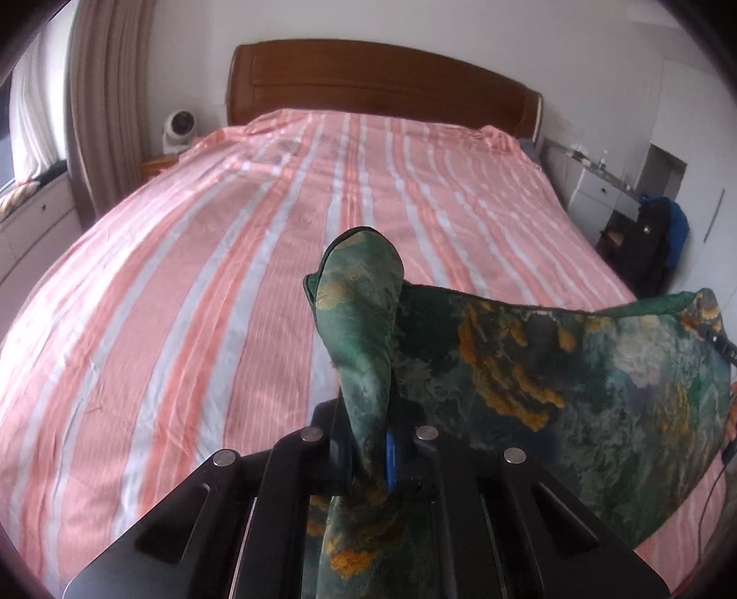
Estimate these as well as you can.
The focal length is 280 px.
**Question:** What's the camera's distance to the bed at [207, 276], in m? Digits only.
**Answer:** 0.422

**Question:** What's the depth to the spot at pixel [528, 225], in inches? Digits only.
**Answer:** 32.1

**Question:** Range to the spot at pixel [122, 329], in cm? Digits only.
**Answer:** 31.1

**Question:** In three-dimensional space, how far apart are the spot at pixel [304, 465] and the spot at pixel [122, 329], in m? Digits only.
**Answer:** 0.429

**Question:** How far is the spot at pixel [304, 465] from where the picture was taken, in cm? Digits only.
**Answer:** 6.8

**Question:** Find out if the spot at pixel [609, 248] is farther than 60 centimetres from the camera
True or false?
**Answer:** True

